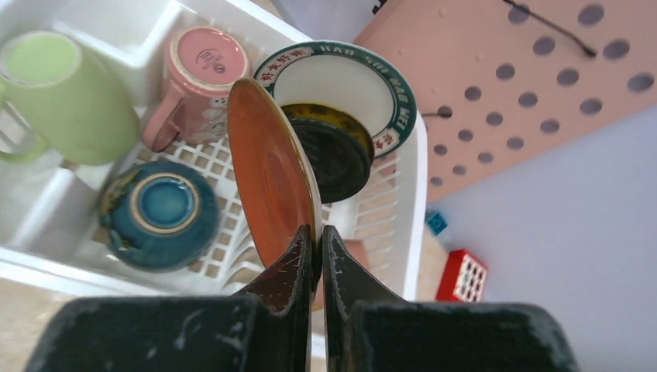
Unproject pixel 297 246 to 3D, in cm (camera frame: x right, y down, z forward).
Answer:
(-1.1, 2.0, 11.5)

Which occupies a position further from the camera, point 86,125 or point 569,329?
point 569,329

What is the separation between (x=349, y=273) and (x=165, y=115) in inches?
12.23

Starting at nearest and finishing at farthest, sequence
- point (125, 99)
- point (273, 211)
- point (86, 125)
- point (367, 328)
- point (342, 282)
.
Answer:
point (367, 328)
point (342, 282)
point (273, 211)
point (86, 125)
point (125, 99)

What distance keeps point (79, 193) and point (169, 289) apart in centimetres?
13.6

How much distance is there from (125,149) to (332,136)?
8.39 inches

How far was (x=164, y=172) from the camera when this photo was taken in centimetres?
33.1

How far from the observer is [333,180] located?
16.70 inches

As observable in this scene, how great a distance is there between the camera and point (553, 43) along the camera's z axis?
0.33 meters

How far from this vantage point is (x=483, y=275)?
569 millimetres

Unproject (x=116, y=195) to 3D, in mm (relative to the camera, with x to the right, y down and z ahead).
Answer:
(-202, 7, 316)

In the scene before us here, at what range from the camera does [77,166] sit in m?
0.35

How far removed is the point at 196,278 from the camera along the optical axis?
0.37 m

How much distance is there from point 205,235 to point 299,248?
0.875 feet

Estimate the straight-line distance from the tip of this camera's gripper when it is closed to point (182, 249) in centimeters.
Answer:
23.2

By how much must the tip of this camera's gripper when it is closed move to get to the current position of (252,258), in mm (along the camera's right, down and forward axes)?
(-81, 57, 221)

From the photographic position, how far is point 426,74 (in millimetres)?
422

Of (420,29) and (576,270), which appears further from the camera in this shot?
(576,270)

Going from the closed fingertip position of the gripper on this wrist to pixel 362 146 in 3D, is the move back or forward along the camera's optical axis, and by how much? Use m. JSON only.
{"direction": "forward", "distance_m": 0.223}

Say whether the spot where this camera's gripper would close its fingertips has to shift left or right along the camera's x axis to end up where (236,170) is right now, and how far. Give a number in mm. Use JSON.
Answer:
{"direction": "left", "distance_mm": 51}

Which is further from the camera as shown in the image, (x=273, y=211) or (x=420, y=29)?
(x=420, y=29)

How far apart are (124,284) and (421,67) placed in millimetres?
387

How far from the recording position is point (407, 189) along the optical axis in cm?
40.6

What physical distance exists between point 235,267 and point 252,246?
3.0 centimetres

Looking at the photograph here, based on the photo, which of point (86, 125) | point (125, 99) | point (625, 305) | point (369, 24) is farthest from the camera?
point (625, 305)

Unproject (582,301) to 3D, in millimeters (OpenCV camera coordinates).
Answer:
(374, 168, 488)

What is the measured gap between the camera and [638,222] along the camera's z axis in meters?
0.39
